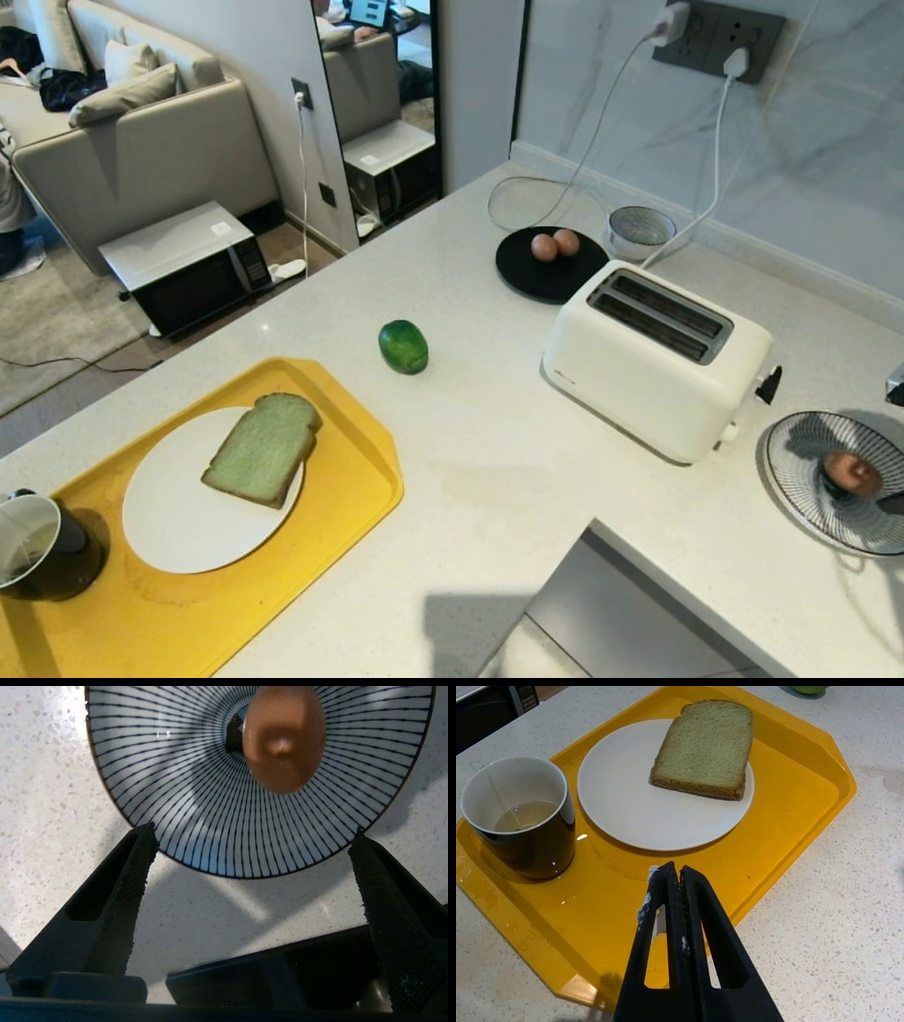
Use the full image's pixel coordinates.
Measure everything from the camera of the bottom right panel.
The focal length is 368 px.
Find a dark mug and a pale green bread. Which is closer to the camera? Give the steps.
Dark mug: at (520, 818), depth ≈ 36.1 cm
Pale green bread: at (705, 748), depth ≈ 42.2 cm
Compare the depths: 36.1 < 42.2
Closer: dark mug
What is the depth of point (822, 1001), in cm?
31.7
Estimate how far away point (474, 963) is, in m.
0.336
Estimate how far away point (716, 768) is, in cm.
41.0
